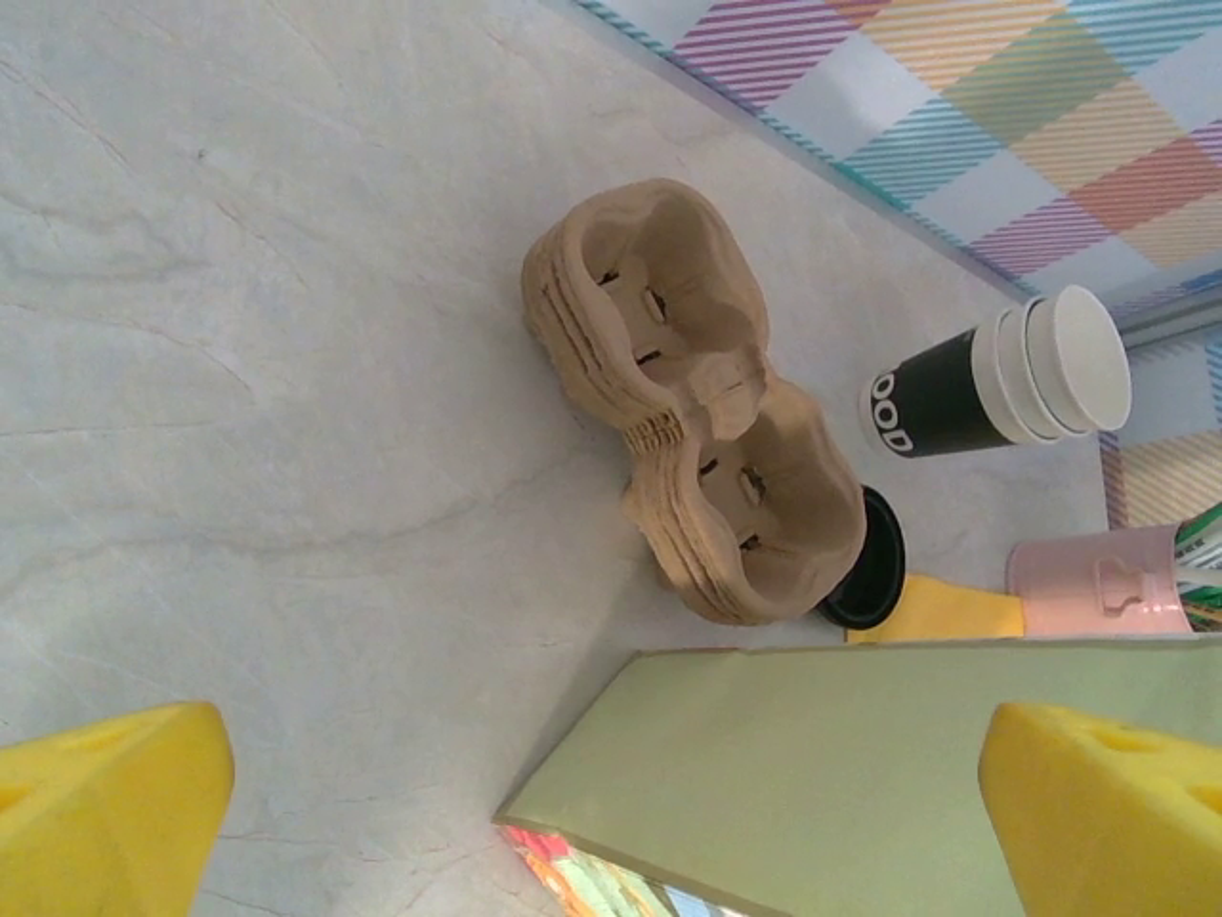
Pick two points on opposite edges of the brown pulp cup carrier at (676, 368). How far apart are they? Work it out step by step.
Actual size ≈ 21.1 cm
Edge pixels: (589, 199), (804, 613)
Apparent size = √((804 - 589)² + (613 - 199)²) = 466 px
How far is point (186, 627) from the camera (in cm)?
28.0
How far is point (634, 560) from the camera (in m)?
0.40
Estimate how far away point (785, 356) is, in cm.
50.2
